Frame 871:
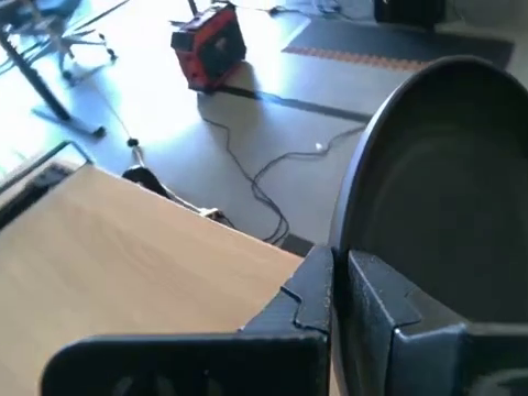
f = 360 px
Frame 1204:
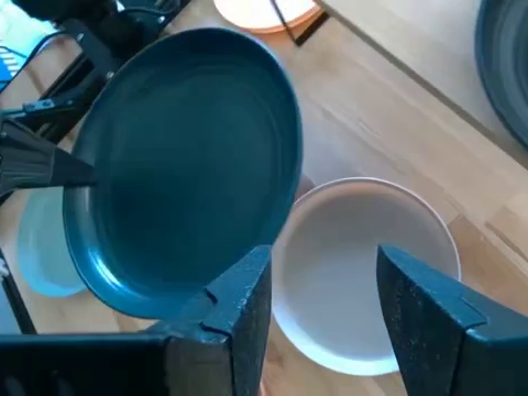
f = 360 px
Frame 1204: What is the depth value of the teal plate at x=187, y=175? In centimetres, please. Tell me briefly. Its depth is about 27.1 centimeters.
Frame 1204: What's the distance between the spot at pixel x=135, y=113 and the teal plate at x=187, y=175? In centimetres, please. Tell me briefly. Looks like 7.5 centimeters.
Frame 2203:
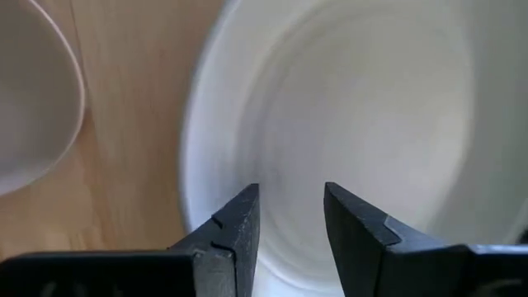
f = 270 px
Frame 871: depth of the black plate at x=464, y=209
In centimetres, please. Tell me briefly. Estimated at 13.7 centimeters.
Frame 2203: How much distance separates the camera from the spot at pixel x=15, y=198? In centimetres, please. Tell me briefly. The depth is 24.0 centimeters.
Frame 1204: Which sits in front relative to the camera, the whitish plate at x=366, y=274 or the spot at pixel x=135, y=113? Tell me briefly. The spot at pixel x=135, y=113, I think.
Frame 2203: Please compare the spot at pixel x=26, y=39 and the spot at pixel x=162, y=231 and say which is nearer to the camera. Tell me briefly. the spot at pixel x=26, y=39
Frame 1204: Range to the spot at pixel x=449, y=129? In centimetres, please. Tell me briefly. It's 35.0 centimeters away.
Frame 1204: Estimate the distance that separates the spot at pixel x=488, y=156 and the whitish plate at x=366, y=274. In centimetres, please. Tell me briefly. I get 16.5 centimeters.
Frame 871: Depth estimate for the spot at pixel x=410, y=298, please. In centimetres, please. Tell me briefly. 6.8 centimeters, roughly.
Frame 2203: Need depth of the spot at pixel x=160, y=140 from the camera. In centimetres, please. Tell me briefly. Estimated at 26.9 centimeters.
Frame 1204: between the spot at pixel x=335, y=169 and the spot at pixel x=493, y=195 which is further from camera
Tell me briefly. The spot at pixel x=335, y=169, by depth.
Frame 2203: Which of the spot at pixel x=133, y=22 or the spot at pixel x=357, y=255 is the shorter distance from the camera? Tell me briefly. The spot at pixel x=357, y=255 is closer to the camera.
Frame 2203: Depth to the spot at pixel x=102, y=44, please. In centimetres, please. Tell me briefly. 23.2 centimeters or so.
